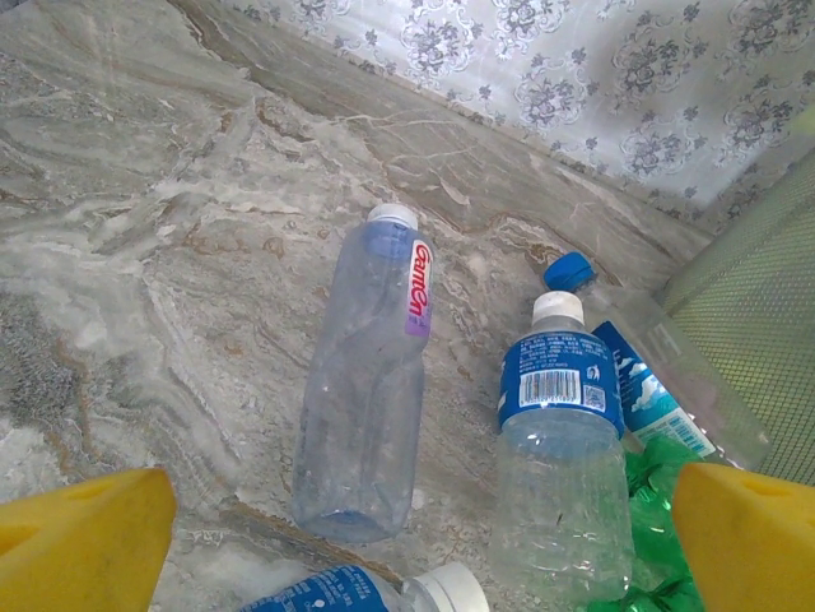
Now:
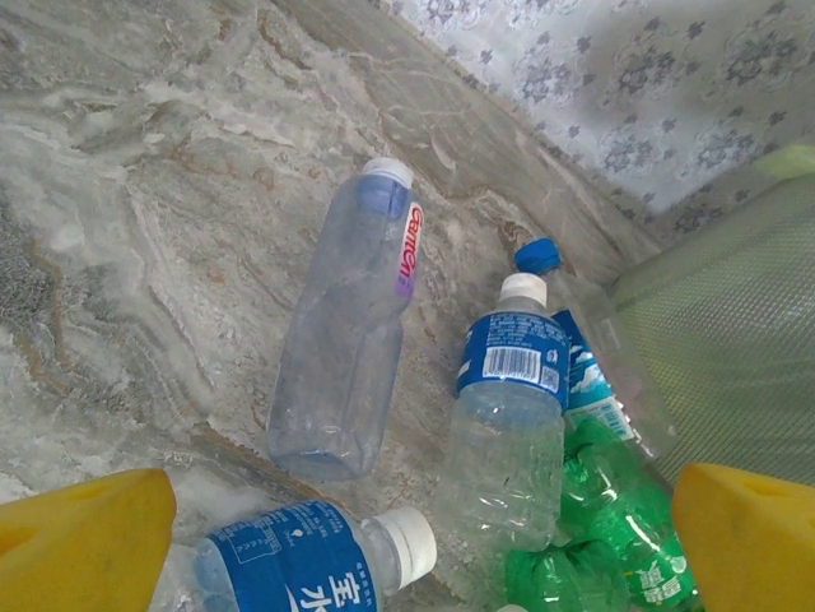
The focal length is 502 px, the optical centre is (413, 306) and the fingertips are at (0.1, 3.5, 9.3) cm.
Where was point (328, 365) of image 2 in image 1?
[346, 419]
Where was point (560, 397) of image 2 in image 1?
[611, 416]
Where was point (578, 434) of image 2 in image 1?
[647, 456]
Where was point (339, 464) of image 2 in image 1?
[367, 522]
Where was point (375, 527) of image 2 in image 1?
[415, 589]
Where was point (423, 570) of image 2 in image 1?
out of view
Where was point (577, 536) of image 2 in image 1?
[669, 576]
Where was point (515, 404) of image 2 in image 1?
[558, 432]
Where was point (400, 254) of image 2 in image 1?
[408, 293]
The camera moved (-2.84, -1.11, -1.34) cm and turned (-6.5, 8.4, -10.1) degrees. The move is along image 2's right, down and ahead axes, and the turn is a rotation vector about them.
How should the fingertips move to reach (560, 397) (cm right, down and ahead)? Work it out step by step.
Same point in image 1: (611, 416)
Lens distortion: small
Corrected for the turn = (611, 416) rotated by (6.5, -8.4, 10.1) degrees = (511, 379)
Disparity in x = 511 - 560 = -49 px
Pixels from centre = 511 - 413 = 98 px
Depth = (focal length × move right - pixels from centre × move ahead) / disparity = (502 × (-2.84) - 98 × (-1.34)) / (-49) = (-1425.68 - (-131.32)) / (-49) = -1294.36 / (-49) = 26.4 cm
Right of the camera = (x - centre x) × depth / focal length = (560 - 413) × 26.4 / 502 = 7.7 cm
Down from the camera = (y - centre y) × depth / focal length = (397 - 306) × 26.4 / 502 = 4.8 cm
Offset = (right, down, depth) - fingertips = (7.7, 4.8, 26.4) - (0.1, 3.5, 9.3) = (7.6, 1.3, 17.1) cm
Between the fingers? no
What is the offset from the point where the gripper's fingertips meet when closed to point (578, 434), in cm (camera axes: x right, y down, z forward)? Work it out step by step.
Same point in image 1: (647, 456)
Lens distortion: small
Corrected for the turn = (647, 456) rotated by (6.5, -8.4, 10.1) degrees = (535, 419)
Disparity in x = 535 - 578 = -43 px
Pixels from centre = 535 - 413 = 122 px
Depth = (focal length × move right - pixels from centre × move ahead) / disparity = (502 × (-2.84) - 122 × (-1.34)) / (-43) = (-1425.68 - (-163.48)) / (-43) = -1262.2 / (-43) = 29.4 cm
Right of the camera = (x - centre x) × depth / focal length = (578 - 413) × 29.4 / 502 = 9.7 cm
Down from the camera = (y - centre y) × depth / focal length = (434 - 306) × 29.4 / 502 = 7.5 cm
Offset = (right, down, depth) - fingertips = (9.7, 7.5, 29.4) - (0.1, 3.5, 9.3) = (9.6, 4.0, 20.1) cm
Between the fingers? no
